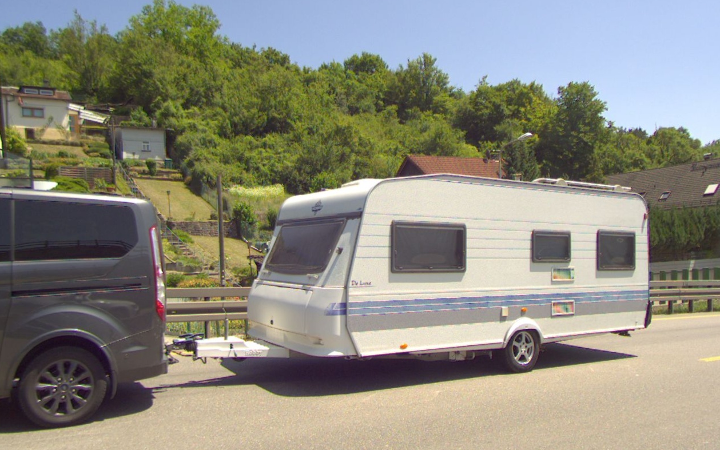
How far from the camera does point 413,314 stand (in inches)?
258

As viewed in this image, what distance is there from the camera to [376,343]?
21.5ft

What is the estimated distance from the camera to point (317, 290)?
25.4ft

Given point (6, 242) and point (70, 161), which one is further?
point (70, 161)

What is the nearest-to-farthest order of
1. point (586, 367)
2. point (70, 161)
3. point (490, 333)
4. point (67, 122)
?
point (490, 333) < point (586, 367) < point (70, 161) < point (67, 122)

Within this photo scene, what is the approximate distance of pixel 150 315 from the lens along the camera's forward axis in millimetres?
5004

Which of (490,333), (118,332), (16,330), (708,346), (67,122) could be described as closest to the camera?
(16,330)

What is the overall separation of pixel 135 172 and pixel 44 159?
7432 mm

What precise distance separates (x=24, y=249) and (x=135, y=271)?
0.89 m

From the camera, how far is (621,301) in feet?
28.8

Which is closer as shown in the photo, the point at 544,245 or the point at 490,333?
the point at 490,333

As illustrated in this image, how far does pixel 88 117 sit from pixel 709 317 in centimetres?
6468

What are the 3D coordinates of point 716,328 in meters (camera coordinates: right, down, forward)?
(7.39, 2.08, 12.13)

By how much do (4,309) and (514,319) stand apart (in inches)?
230

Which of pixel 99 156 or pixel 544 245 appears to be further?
pixel 99 156

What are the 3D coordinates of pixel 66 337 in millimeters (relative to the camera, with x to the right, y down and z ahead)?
(-2484, 911, 4580)

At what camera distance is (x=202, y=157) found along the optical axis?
52.7 metres

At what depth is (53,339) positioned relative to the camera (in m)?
4.53

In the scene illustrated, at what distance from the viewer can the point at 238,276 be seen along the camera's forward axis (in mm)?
5588

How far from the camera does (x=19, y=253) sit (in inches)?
175

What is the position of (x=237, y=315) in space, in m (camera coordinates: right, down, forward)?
(-1.24, 0.88, 5.60)

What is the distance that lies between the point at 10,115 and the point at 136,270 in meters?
59.3

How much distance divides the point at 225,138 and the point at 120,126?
33.3ft
